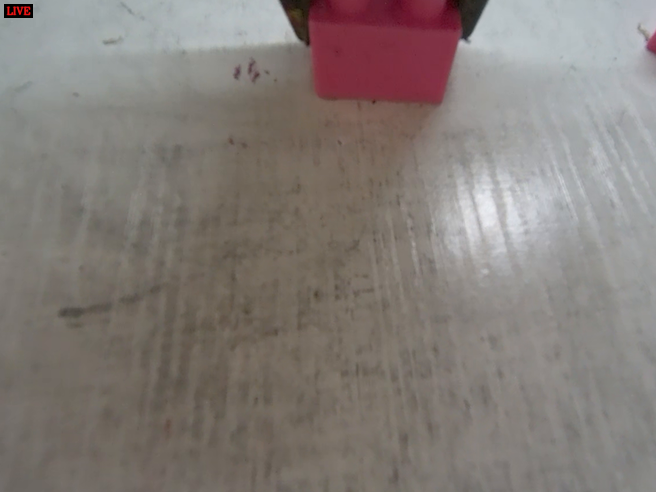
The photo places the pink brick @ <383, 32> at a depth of 80 mm.
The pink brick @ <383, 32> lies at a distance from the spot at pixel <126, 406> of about 83 mm.
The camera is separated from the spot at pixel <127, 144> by 96 mm.
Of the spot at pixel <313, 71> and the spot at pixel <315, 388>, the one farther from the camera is the spot at pixel <313, 71>.
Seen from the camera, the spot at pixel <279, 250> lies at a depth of 83 mm.
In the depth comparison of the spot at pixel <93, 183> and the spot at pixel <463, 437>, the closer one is the spot at pixel <463, 437>.
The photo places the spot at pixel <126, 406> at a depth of 74 mm.
